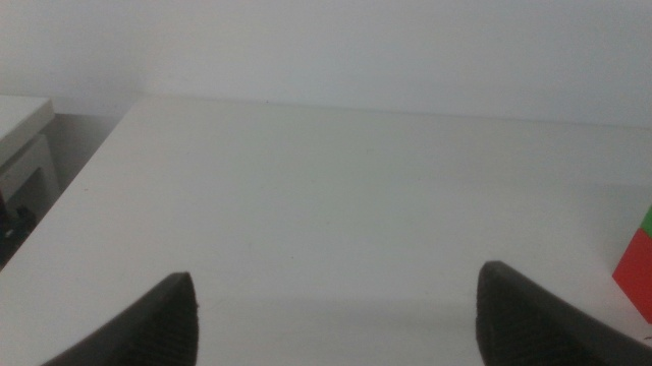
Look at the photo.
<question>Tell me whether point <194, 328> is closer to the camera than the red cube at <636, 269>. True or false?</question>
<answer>true</answer>
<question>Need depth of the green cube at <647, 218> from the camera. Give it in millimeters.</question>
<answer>It's about 336 millimeters away.</answer>
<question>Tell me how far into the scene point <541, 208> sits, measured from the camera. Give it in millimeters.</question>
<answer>Point <541, 208> sits about 441 millimeters away.</answer>
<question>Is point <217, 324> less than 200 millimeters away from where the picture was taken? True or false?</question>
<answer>false</answer>
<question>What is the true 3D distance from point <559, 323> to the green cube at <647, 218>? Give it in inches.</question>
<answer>12.4 inches or so.</answer>
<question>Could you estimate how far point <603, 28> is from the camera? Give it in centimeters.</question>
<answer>Somewhere near 58.0 centimeters.</answer>
